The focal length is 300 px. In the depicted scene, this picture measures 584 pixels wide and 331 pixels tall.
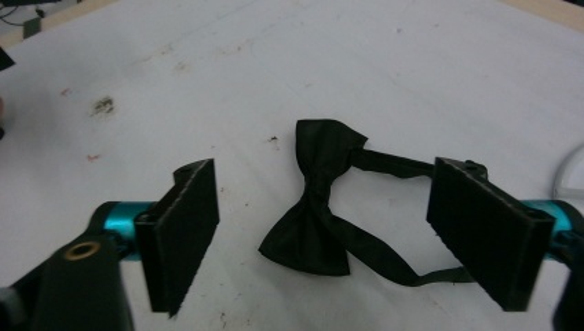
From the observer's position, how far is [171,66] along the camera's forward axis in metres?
0.274

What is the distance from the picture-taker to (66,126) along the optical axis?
0.247 metres

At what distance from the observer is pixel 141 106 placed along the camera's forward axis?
24.9 centimetres

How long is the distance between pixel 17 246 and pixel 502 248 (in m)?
0.257

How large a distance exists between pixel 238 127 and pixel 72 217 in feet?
0.413

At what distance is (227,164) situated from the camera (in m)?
0.205

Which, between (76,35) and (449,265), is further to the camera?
(76,35)

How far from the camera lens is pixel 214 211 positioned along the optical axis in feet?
0.354

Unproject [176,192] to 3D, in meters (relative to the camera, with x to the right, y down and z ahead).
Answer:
(-0.031, 0.007, 0.081)

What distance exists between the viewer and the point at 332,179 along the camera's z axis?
0.179 m

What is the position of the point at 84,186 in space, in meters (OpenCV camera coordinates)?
(-0.146, 0.015, 0.210)

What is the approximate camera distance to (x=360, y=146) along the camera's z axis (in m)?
0.188

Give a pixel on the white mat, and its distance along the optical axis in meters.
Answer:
(413, 76), 0.231 meters

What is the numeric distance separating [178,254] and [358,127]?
0.529 feet

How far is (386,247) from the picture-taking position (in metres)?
0.151

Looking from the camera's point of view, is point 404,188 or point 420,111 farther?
point 420,111

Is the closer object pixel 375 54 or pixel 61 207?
pixel 61 207

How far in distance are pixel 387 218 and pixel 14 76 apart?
0.373 metres
